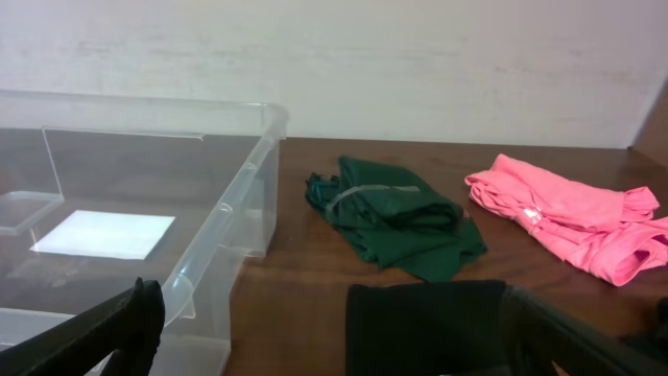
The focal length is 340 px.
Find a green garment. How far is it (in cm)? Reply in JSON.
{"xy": [407, 230], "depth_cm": 35.1}
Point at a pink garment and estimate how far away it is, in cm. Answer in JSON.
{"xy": [590, 222], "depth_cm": 36.4}
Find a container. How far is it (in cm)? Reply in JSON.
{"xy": [170, 158], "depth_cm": 37.9}
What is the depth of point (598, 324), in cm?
29.3
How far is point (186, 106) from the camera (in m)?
0.346
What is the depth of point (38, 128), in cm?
37.5
